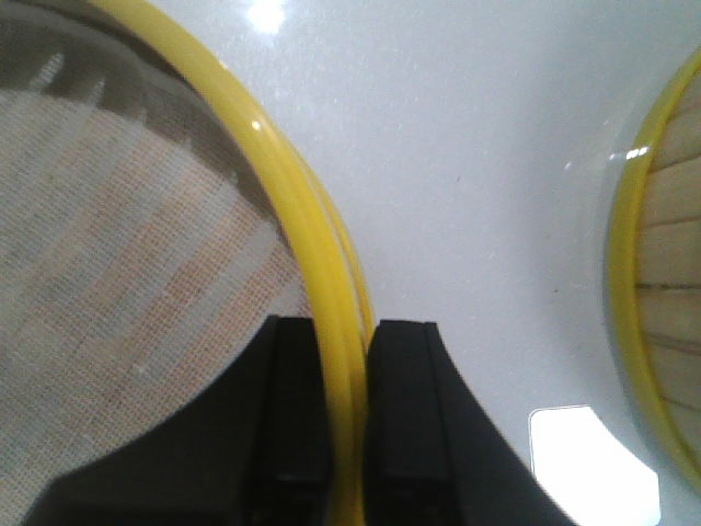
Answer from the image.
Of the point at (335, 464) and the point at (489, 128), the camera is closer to the point at (335, 464).
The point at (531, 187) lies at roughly seven inches from the camera.
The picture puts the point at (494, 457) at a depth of three inches.
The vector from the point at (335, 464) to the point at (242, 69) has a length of six inches.
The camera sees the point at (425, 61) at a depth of eight inches.
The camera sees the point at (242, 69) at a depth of eight inches.
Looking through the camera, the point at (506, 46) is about eight inches away.
